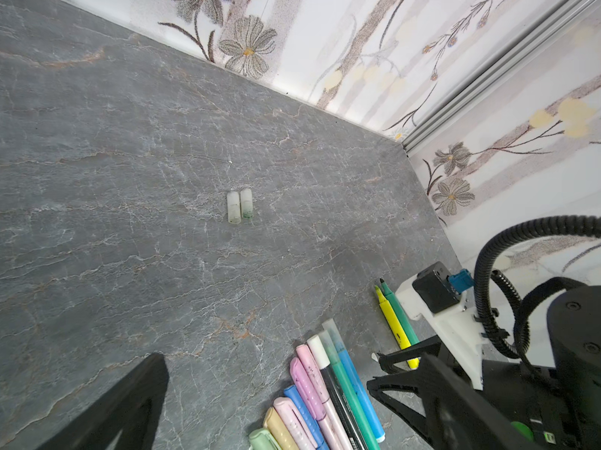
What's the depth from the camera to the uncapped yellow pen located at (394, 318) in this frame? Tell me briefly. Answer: It's roughly 388 mm from the lens.
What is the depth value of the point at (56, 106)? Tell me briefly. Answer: Its depth is about 250 mm.
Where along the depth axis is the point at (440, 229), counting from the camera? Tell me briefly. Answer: Depth: 672 mm.
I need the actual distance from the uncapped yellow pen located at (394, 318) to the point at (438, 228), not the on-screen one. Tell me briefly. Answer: Looks like 375 mm.
